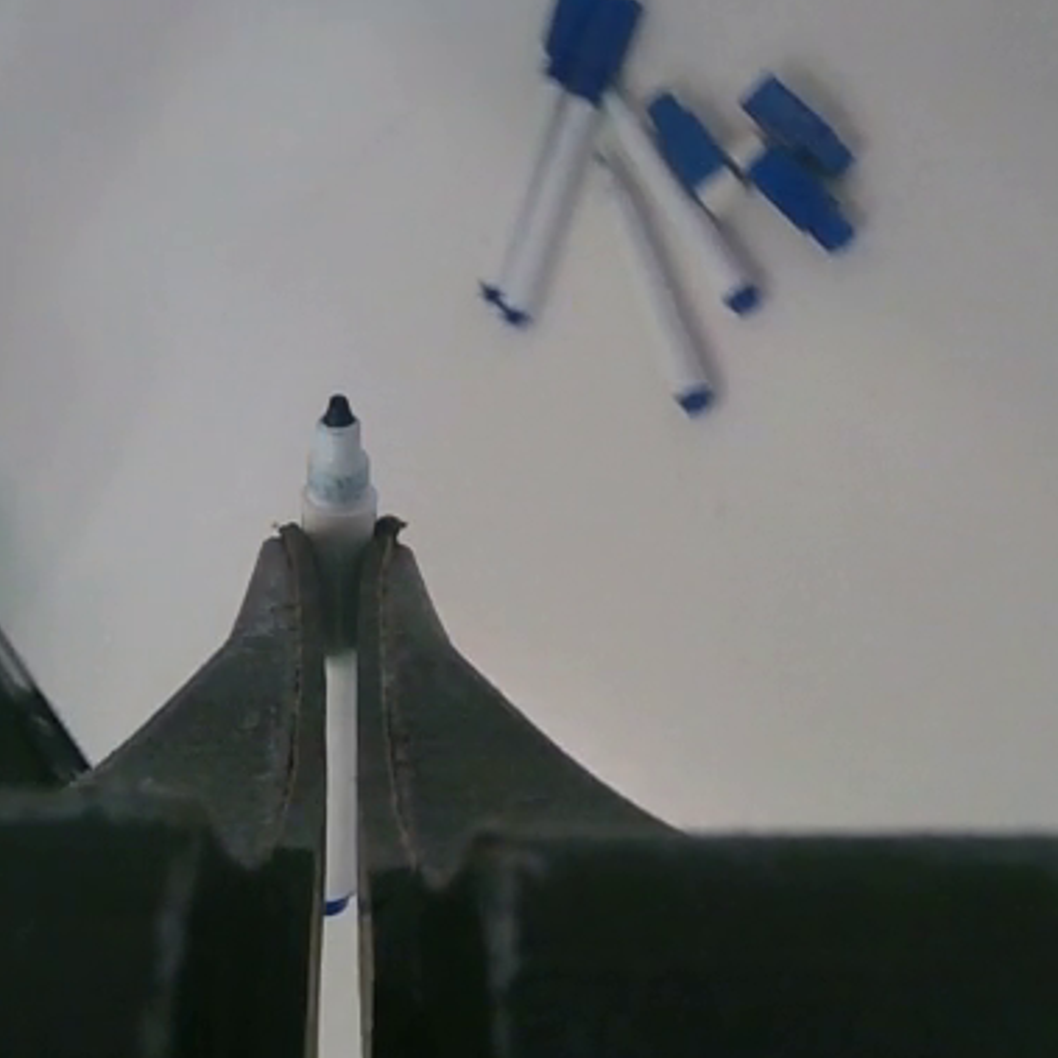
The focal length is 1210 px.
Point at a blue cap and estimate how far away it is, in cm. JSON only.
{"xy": [788, 118], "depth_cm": 32.4}
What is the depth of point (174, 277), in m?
0.48
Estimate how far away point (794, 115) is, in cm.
32.3
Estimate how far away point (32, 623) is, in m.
0.50
